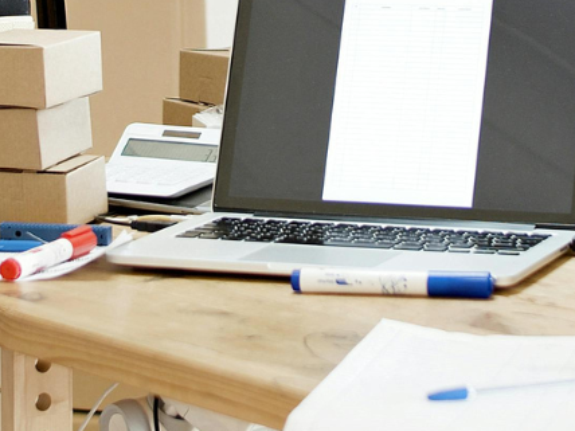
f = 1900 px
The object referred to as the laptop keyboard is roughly 0.28 m long.
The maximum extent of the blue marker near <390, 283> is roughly 0.14 m.
